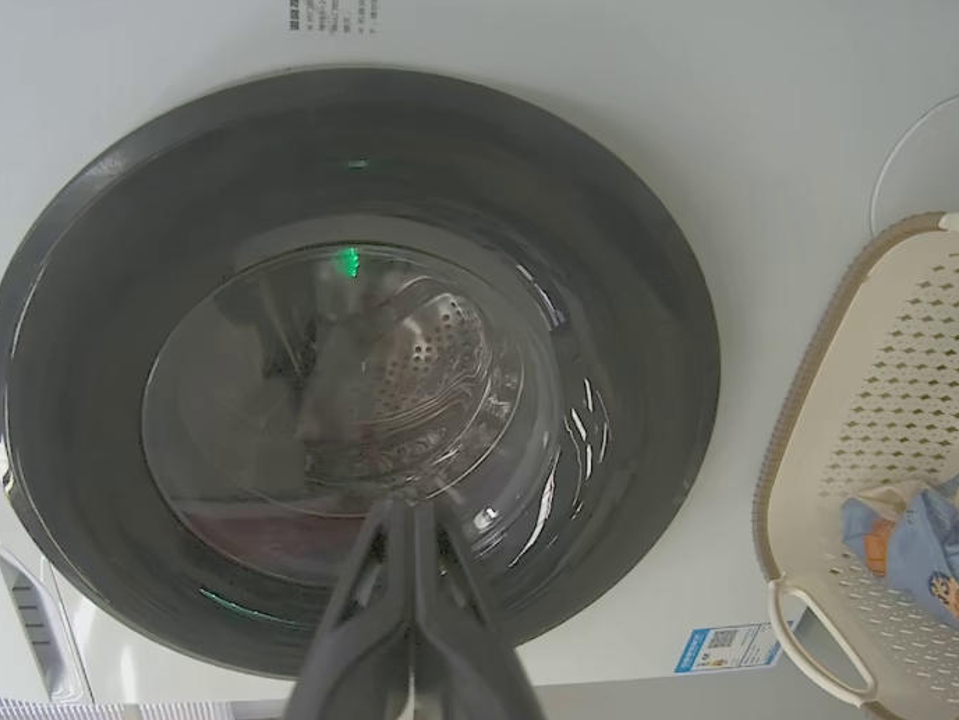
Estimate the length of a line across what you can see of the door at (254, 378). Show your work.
Real size: about 44.3 cm
Edges: (2, 414), (714, 315)
Apparent size = sqrt((714 - 2)^2 + (414 - 315)^2) = 719 px
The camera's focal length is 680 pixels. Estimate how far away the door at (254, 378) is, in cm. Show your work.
Distance from the camera = focal length * real size / apparent size = 680 * 44.3 / 719 = 41.9 cm
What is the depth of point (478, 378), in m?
0.523
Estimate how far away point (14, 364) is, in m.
0.400
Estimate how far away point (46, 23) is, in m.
0.350
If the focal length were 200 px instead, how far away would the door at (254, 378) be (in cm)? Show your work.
Distance from the camera = focal length * real size / apparent size = 200 * 44.3 / 719 = 12.3 cm
